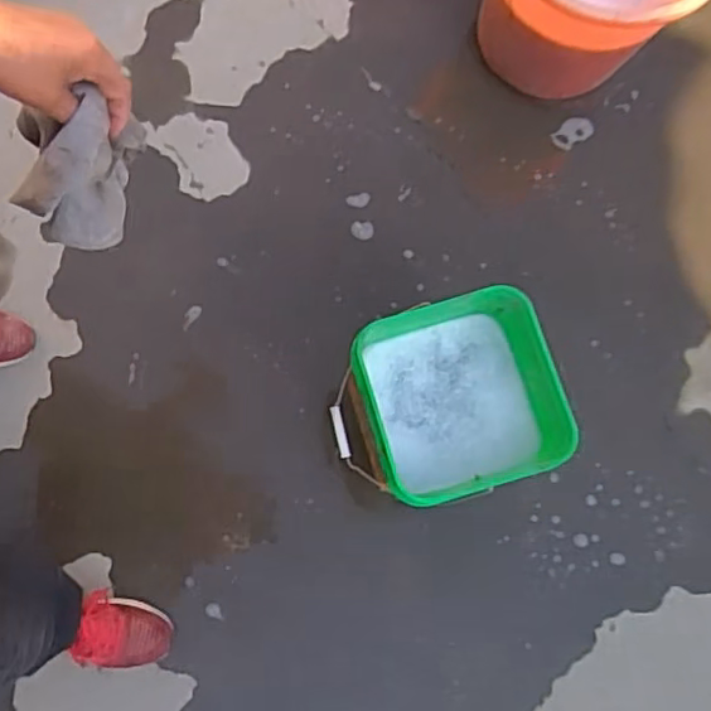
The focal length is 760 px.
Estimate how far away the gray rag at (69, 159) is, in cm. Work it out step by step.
Edge pixels: (80, 85), (80, 251)
Real size ≈ 13.1 cm
Apparent size = 251 - 85 = 166 px
Depth = focal length * real size / apparent size = 760 * 13.1 / 166 = 60.0 cm
